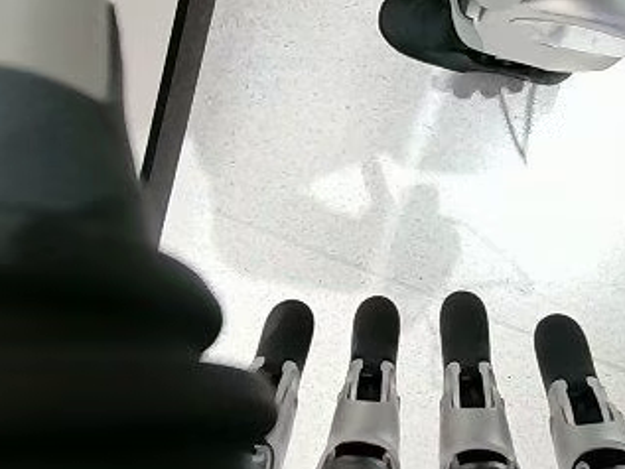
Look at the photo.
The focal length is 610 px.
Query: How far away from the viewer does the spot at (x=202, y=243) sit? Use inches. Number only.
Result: 27.4
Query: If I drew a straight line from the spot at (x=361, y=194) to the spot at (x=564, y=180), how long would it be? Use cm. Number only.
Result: 20.3
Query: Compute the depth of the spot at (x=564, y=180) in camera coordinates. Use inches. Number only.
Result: 22.4
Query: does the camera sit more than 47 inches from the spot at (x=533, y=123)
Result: no
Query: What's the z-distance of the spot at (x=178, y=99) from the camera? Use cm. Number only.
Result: 68.0
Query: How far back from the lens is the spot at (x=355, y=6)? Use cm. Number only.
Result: 59.9
